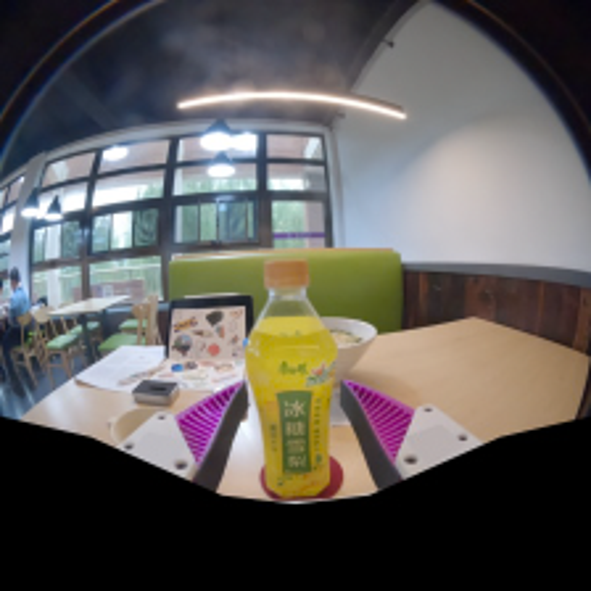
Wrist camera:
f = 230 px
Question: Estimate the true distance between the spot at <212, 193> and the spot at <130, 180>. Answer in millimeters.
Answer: Estimated: 1385 mm.

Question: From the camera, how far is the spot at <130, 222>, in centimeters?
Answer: 254.0 cm.

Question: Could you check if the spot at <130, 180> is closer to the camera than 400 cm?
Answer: Yes.

